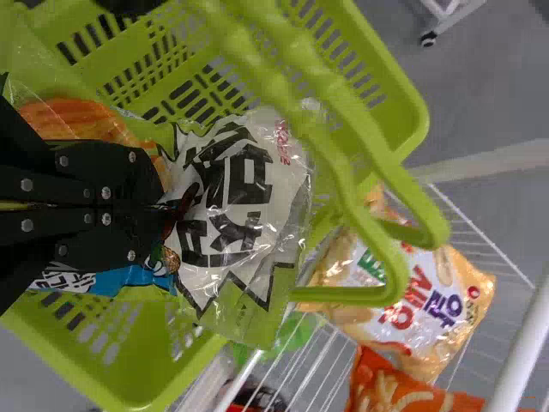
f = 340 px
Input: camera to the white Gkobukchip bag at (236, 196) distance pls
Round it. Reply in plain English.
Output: The estimated depth of the white Gkobukchip bag at (236, 196) from the camera is 18cm.
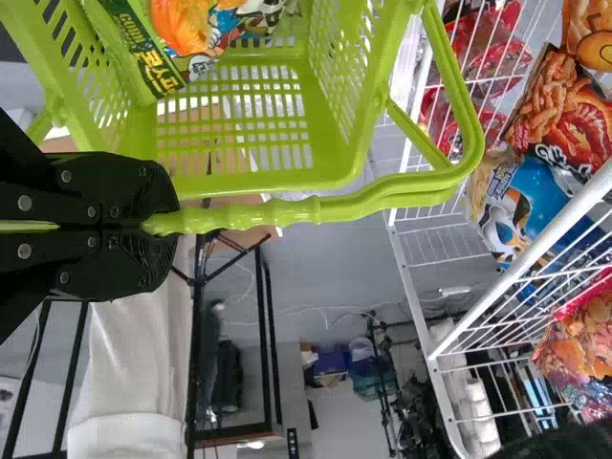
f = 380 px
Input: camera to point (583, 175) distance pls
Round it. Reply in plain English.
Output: The estimated depth of point (583, 175) from the camera is 48cm.
